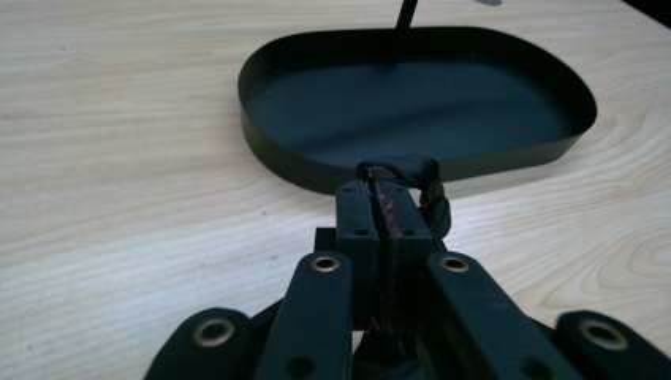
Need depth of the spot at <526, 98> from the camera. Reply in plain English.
The camera is separated from the spot at <526, 98> by 324 millimeters.
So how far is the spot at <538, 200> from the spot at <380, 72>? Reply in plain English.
The distance of the spot at <538, 200> from the spot at <380, 72> is about 171 millimeters.
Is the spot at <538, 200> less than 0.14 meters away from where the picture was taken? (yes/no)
no
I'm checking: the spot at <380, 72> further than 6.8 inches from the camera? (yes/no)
yes
